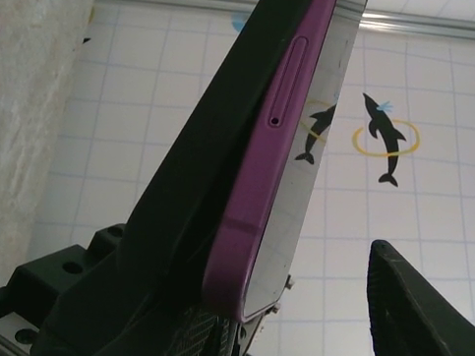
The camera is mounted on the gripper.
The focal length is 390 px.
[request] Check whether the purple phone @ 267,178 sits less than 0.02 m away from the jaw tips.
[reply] No.
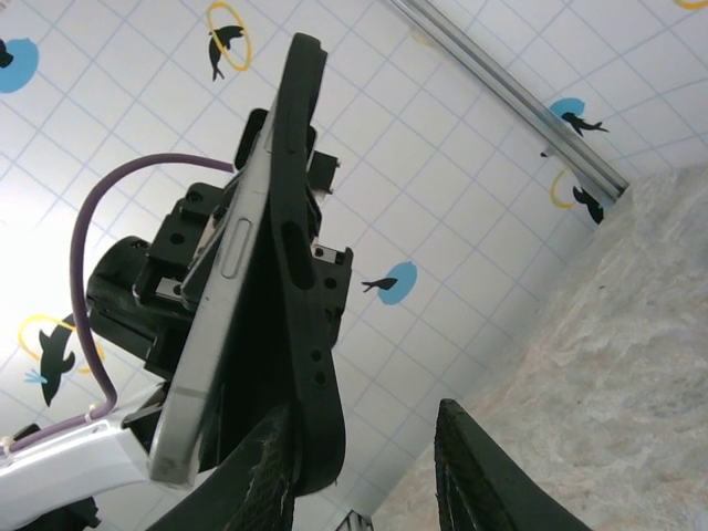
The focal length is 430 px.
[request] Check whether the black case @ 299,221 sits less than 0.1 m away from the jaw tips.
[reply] Yes.
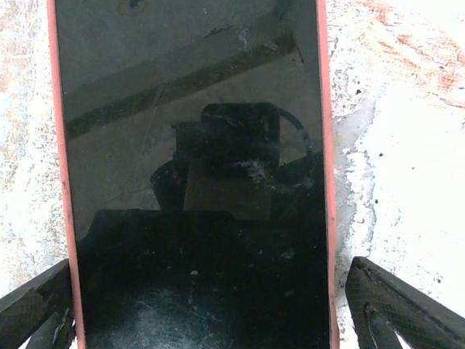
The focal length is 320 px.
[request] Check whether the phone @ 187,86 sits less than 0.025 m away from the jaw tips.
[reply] No.
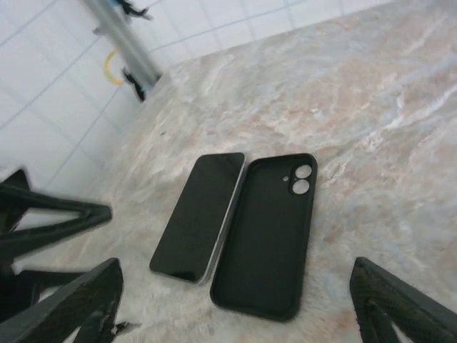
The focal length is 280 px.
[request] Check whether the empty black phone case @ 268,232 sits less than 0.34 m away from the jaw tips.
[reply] Yes.
